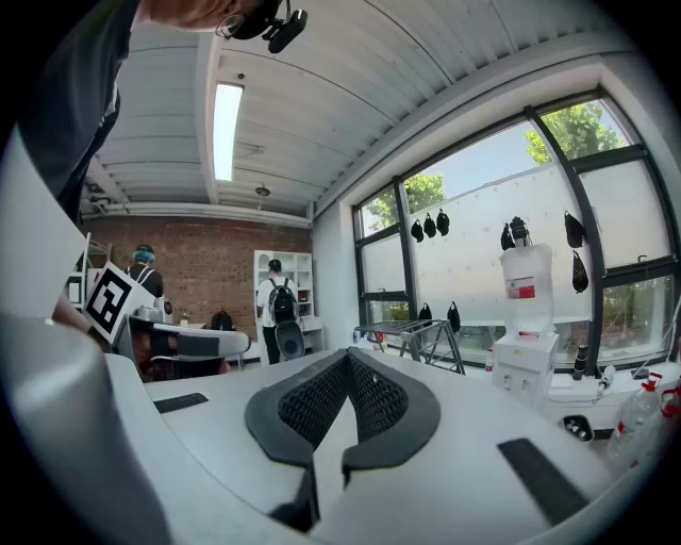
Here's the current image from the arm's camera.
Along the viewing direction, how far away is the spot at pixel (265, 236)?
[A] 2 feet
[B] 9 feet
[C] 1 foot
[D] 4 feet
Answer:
[B] 9 feet
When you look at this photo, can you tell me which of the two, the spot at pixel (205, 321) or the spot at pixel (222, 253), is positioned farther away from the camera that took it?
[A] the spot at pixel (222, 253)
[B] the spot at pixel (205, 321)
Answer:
[A] the spot at pixel (222, 253)
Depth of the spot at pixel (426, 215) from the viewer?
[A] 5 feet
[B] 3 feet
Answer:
[A] 5 feet
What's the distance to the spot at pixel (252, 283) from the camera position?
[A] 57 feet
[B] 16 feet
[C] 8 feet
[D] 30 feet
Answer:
[C] 8 feet
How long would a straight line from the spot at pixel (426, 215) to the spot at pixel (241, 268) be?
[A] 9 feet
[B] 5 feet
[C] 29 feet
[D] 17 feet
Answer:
[A] 9 feet
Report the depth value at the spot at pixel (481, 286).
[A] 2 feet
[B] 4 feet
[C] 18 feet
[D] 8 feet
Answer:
[B] 4 feet
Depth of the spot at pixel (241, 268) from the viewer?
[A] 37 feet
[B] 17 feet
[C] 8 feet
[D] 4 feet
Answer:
[C] 8 feet
